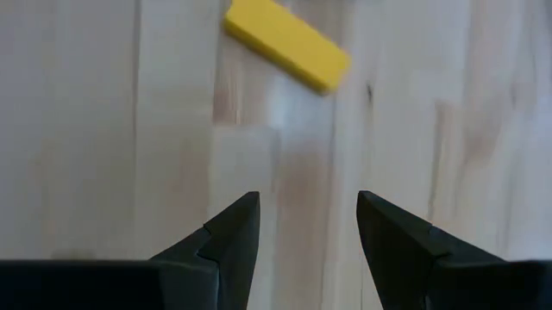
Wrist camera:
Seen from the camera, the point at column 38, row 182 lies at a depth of 15.4 centimeters.
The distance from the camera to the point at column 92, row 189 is 16.0 centimeters.
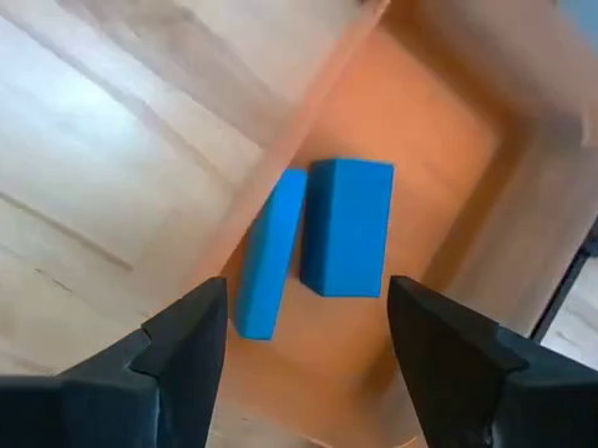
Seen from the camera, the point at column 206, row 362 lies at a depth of 8.2 centimeters.
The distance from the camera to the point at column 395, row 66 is 21.0 centimeters.
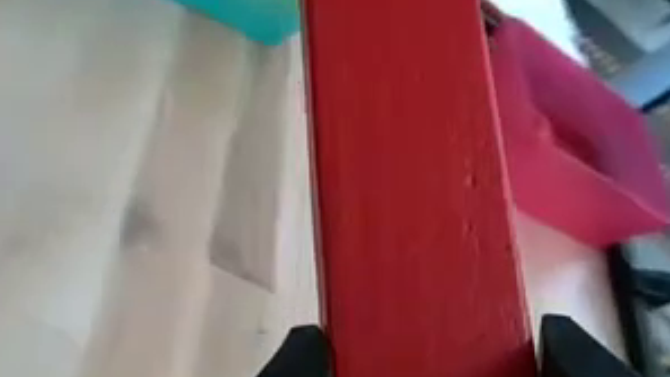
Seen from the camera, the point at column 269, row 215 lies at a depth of 38.3 centimeters.
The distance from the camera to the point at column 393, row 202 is 10.8 centimeters.
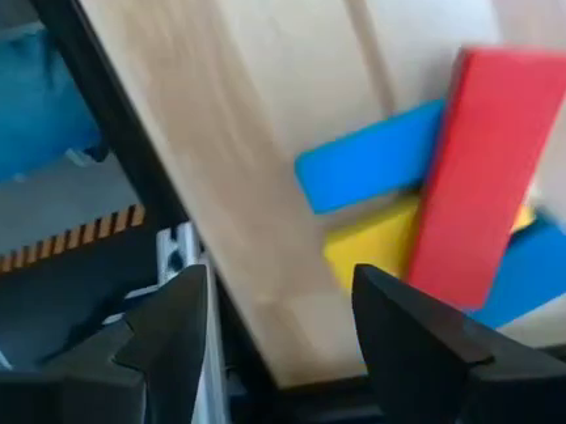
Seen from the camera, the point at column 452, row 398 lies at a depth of 6.7 centimeters.
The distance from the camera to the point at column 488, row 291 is 16.4 centimeters.
